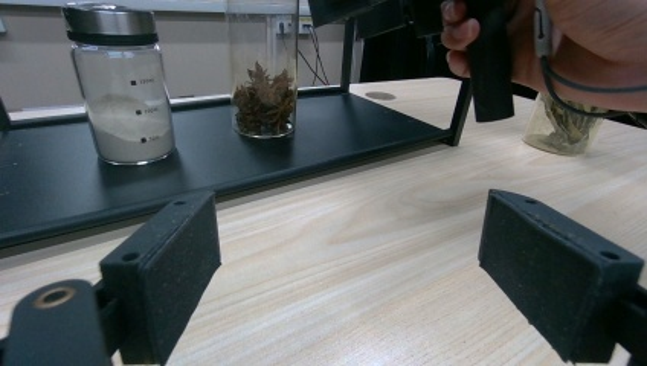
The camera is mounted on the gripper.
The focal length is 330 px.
Query: The spot at pixel column 104, row 81 is how far from the camera?
Result: 9in
Query: Estimate the distance between the camera and the spot at pixel column 351, row 346.
Result: 6in
Query: How far off is the spot at pixel column 395, row 227 from whoever took this picture?
Result: 9in
Query: Could you estimate how far the spot at pixel column 548, row 305 is from the camera?
Result: 3in
Query: Between the spot at pixel column 54, row 153 and the spot at pixel column 182, row 266, which is nearer the lens?
Result: the spot at pixel column 182, row 266
